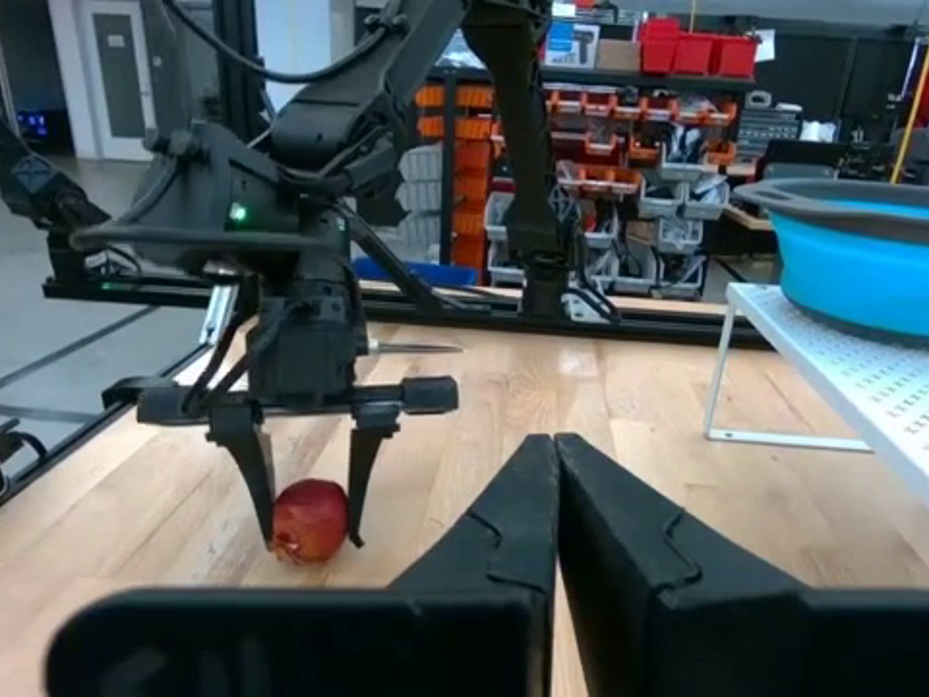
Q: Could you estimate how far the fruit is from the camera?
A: 36.5 cm
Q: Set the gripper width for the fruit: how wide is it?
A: 4.3 cm
